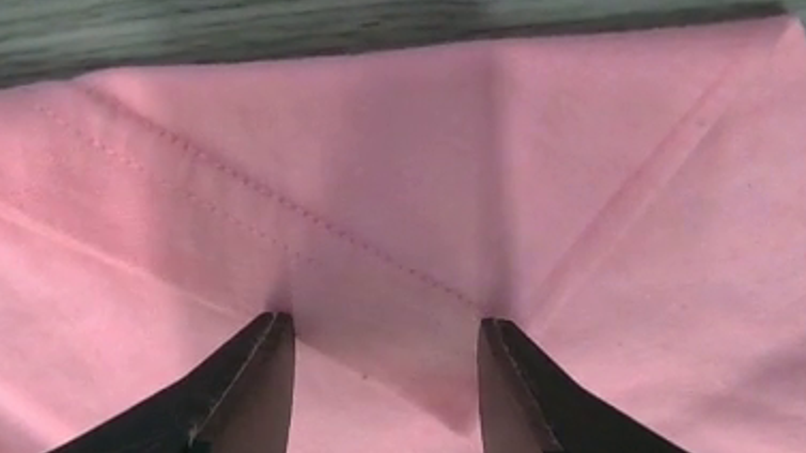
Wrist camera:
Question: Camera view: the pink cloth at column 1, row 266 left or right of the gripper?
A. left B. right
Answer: A. left

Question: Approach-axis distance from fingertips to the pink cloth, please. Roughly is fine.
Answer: 1 cm

